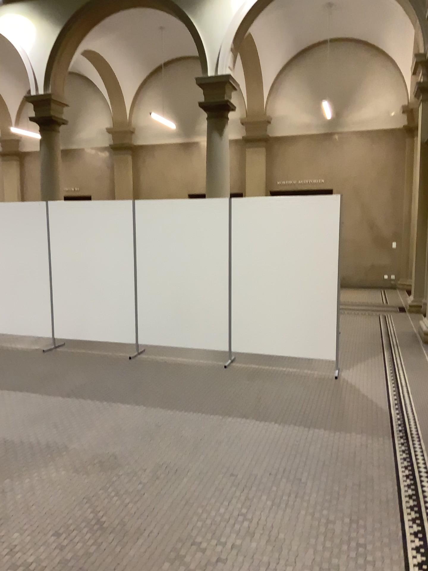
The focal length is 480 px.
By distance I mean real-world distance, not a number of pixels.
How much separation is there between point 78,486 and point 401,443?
2.27 m

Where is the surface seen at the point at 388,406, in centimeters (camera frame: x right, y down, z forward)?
(151, 110, 412)

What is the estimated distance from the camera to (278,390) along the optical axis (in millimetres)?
4504

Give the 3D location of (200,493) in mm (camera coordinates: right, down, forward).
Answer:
(-74, 1278, 2846)

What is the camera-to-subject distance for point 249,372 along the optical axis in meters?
4.93

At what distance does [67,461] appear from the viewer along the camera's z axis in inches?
127

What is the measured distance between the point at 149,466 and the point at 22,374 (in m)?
2.25

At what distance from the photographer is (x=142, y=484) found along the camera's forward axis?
9.66ft

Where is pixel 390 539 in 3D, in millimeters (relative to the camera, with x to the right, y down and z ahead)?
(892, 1311, 2396)

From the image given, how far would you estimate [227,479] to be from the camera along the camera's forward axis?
3.00 meters

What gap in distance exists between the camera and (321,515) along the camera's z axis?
8.54 feet

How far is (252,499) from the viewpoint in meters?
2.77

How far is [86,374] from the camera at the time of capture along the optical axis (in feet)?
15.9

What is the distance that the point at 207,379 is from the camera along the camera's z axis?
477 cm

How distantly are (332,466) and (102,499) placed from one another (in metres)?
1.49
